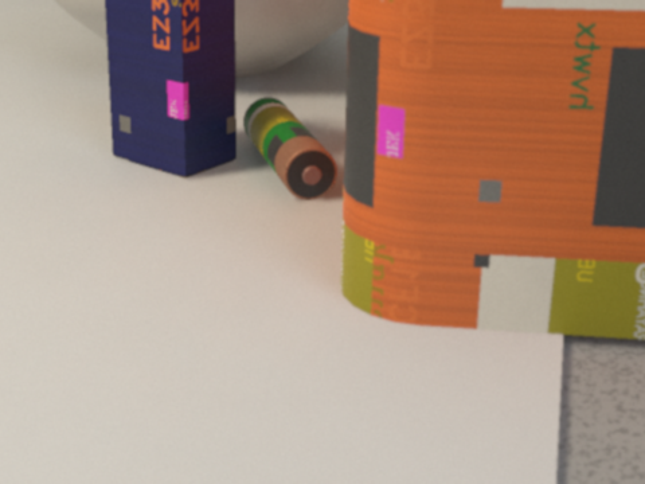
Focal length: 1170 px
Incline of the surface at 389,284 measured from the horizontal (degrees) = 90 deg
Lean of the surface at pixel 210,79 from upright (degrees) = 0 deg
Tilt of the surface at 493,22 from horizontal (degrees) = 90 deg
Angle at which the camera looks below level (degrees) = 23 deg
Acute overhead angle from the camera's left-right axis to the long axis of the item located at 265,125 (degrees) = 74 deg
